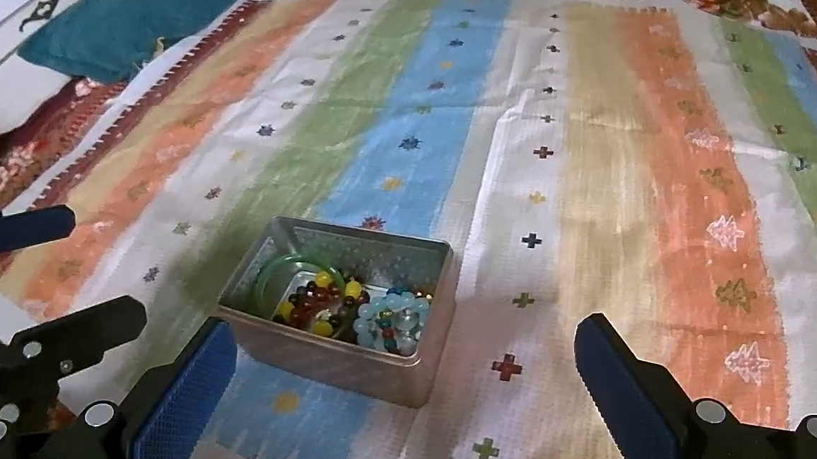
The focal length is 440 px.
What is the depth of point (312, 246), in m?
0.330
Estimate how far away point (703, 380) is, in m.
0.243
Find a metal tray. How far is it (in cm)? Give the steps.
Position in the image: (387, 258)
Opposite edges: (315, 379), (359, 228)
Span in the image = sqrt((359 - 315)**2 + (379 - 228)**2) = 157 px
Physical span ~ 10.9 cm
Depth = focal length * physical span / span in the image = 440 * 10.9 / 157 = 30.5 cm
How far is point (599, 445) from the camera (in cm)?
22.9
